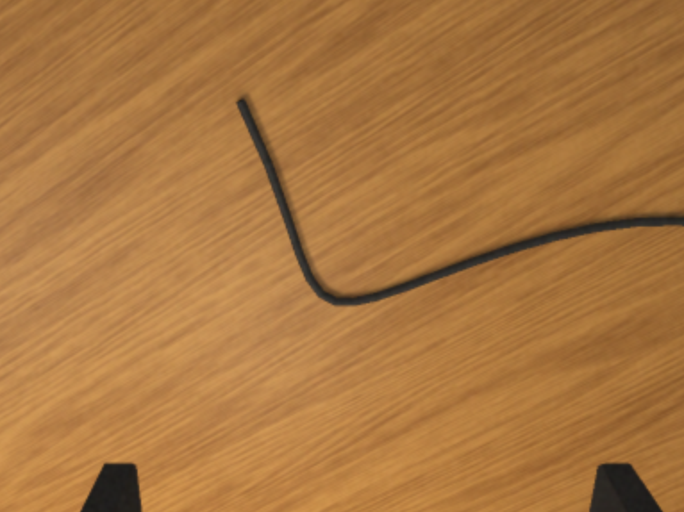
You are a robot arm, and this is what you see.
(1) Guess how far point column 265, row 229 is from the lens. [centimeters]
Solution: 38.1 centimeters.
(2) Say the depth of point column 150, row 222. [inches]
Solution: 14.9 inches.
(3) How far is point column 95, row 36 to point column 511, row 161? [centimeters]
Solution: 20.8 centimeters.
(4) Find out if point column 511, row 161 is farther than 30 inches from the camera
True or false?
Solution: False.
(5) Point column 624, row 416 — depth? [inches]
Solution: 17.0 inches.
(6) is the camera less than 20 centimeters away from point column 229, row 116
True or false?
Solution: False.
